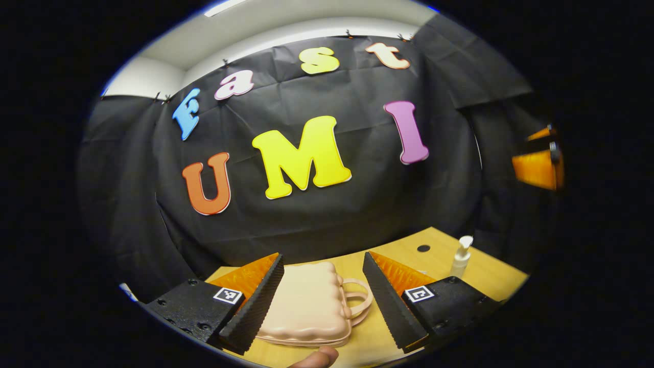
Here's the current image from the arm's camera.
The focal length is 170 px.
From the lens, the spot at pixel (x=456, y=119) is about 565 mm away.
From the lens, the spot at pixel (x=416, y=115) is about 608 mm away.
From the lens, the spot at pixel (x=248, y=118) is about 612 mm away.
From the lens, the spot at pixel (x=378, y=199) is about 631 mm away.
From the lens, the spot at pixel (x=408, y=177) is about 627 mm away.
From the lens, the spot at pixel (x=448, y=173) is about 607 mm away.
